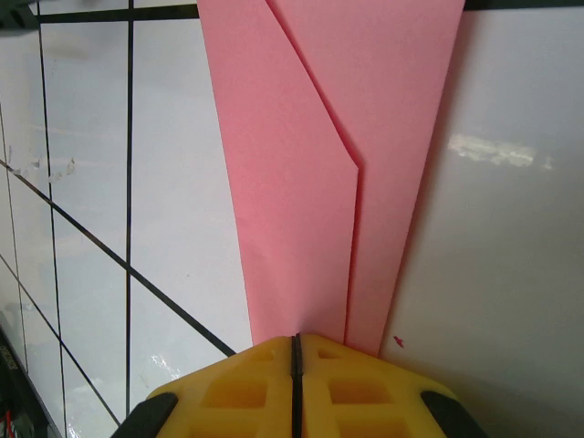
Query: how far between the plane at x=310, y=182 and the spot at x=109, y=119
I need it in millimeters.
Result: 110 millimeters
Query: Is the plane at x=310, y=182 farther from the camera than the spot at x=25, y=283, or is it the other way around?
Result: the spot at x=25, y=283
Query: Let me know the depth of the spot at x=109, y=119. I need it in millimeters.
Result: 149 millimeters
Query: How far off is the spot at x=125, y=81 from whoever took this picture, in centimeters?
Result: 13.6 centimeters
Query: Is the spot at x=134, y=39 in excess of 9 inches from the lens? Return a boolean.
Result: false
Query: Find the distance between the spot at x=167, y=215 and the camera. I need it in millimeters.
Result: 131 millimeters
